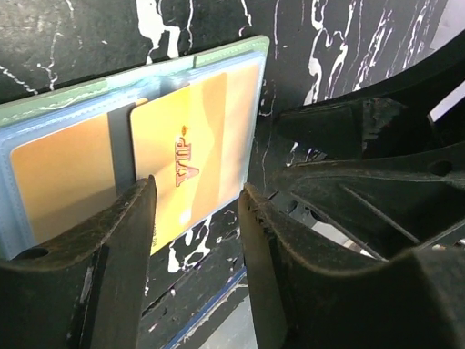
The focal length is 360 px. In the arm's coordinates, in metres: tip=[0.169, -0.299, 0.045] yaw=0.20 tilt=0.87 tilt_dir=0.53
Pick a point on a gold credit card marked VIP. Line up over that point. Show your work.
Gold credit card marked VIP: at (188, 150)
Going straight down, the gripper lands at: (160, 167)
Error right in the picture ~ 0.018 m
Error up in the picture ~ -0.002 m
Picture right, in the arm's axes = (cos(yaw), sin(yaw)) = (cos(0.20), sin(0.20)) = (0.980, 0.199)
Picture up, in the arm's axes = (-sin(yaw), cos(yaw)) = (-0.199, 0.980)
Move = error right * picture right + error up * picture up = 0.018 * (0.980, 0.199) + (-0.002) * (-0.199, 0.980) = (0.018, 0.002) m
New position = tip + move = (0.169, -0.299) + (0.018, 0.002) = (0.187, -0.297) m
Distance to move = sqrt(0.018**2 + 0.002**2) = 0.018 m
Lined up already (within 0.02 m)? 0.018 < 0.02, so yes
